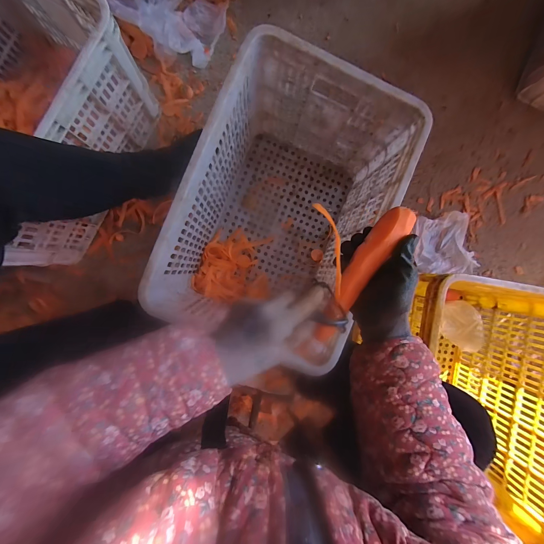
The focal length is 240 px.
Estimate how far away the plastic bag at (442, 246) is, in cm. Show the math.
Opposite edges: (416, 263), (478, 264)
Physical size ≈ 18.9 cm
Size in pixels = √((478 − 416)² + (264 − 263)²) = 62 px
Depth = focal length × physical size ÷ size in pixels = 240 × 18.9 ÷ 62 = 73.2 cm
